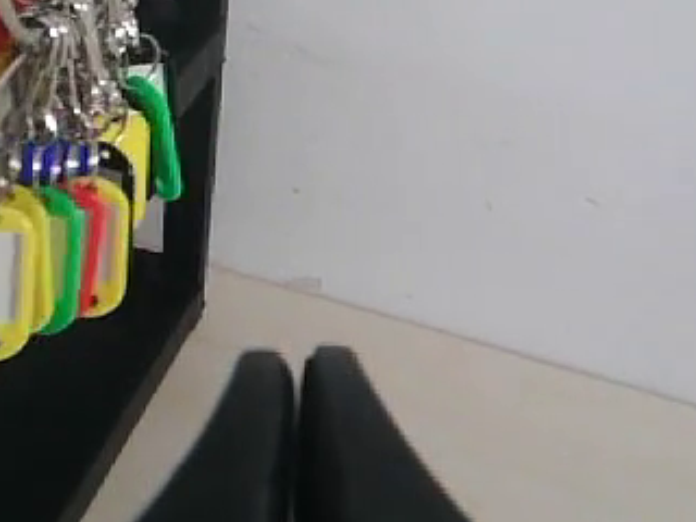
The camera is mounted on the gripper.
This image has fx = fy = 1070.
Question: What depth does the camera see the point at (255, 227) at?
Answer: ~58.9 cm.

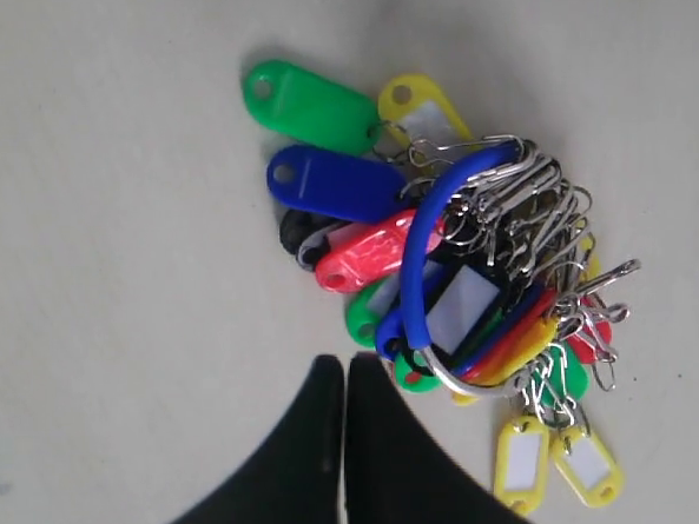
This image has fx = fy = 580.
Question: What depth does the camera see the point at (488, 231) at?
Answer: ~19.5 cm.

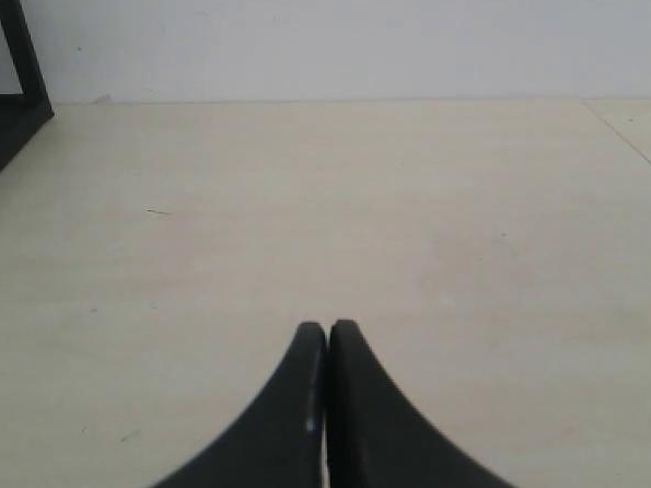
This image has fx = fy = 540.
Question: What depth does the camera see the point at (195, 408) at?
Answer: ~31.5 cm.

